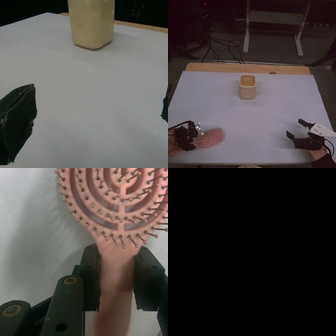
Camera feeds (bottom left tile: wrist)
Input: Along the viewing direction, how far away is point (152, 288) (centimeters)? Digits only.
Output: 7.0
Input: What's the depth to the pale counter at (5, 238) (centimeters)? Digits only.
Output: 10.7
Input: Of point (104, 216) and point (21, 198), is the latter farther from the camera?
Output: Yep.
